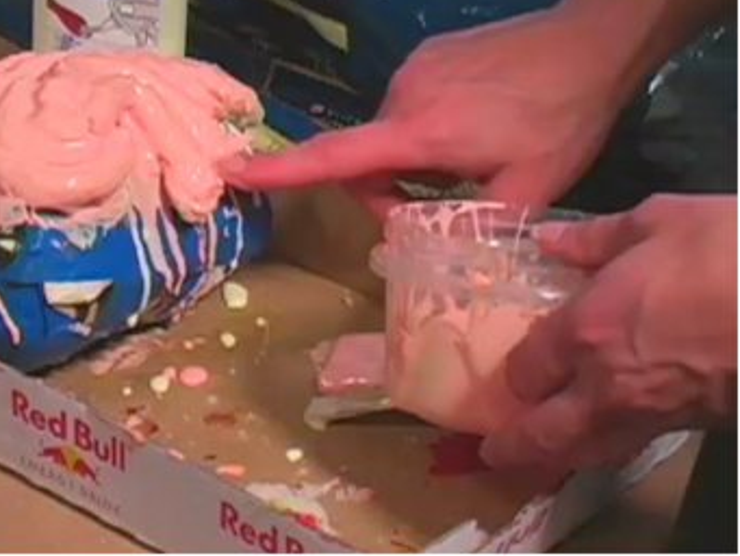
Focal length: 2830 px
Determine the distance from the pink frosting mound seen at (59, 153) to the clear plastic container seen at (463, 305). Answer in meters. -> roughly 0.196 meters
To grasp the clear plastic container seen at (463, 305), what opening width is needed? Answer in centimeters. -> roughly 9.6 centimeters
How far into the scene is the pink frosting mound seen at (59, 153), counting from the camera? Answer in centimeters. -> roughly 125.8 centimeters
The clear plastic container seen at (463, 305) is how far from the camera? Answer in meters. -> roughly 1.195 meters
